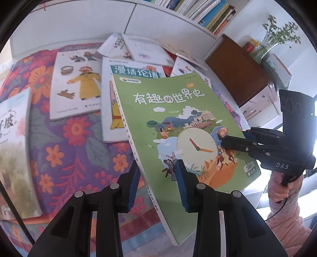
| foreground pick, the point at (114, 198) vs the green book at (178, 126) | The point at (114, 198). |
| depth reading for the flowered bedspread at (75, 142) | 149mm. |
| viewer distance to the point at (133, 192) | 81mm. |
| range to the point at (102, 94) | 195mm. |
| the point at (210, 83) camera depth | 418mm. |
| the point at (135, 94) camera depth | 155mm. |
| measured depth of the point at (72, 97) | 173mm. |
| camera range to the point at (237, 136) | 161mm. |
